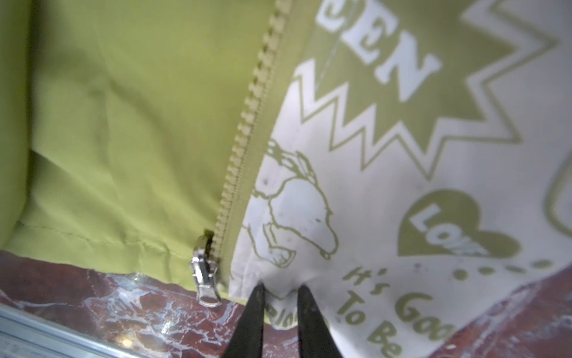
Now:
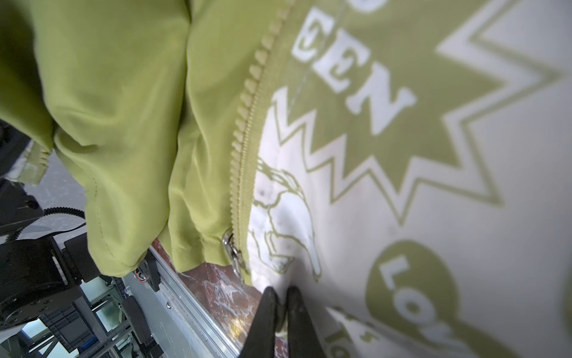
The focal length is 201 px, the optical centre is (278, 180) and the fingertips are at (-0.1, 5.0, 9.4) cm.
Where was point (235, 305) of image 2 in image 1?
[145, 311]
